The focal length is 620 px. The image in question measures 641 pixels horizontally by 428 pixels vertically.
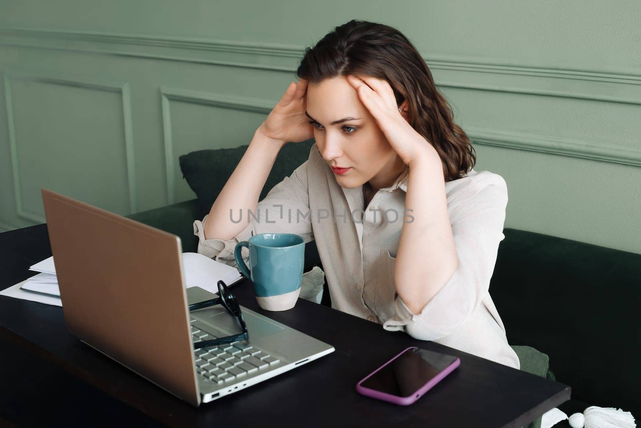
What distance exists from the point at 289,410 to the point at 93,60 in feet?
8.71

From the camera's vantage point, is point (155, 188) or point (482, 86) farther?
point (155, 188)

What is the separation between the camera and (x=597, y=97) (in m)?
1.63

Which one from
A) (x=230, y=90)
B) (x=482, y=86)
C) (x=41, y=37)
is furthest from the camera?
(x=41, y=37)

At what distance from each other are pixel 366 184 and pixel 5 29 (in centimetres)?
274

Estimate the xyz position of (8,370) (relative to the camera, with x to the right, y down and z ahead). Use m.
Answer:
(-0.62, 0.31, 1.23)

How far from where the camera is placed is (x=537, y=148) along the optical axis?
5.77ft

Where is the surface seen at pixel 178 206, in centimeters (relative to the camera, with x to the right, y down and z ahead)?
(-48, -2, 212)

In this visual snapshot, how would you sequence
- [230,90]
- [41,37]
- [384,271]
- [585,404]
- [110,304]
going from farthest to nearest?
[41,37] > [230,90] > [585,404] > [384,271] > [110,304]

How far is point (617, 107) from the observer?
162 centimetres

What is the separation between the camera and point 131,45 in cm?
279

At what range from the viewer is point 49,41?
3.11 metres

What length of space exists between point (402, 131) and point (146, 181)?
2085 millimetres

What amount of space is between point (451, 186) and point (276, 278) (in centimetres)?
42

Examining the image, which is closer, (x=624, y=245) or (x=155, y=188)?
(x=624, y=245)

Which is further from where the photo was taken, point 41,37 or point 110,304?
point 41,37

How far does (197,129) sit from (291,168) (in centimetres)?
83

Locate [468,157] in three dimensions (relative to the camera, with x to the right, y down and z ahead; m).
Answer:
(0.32, -0.12, 1.32)

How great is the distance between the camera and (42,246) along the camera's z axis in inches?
52.1

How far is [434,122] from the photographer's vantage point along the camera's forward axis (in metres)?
1.27

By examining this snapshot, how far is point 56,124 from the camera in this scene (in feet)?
10.7

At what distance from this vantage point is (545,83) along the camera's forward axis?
1716mm

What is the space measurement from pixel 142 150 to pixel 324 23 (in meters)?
1.18
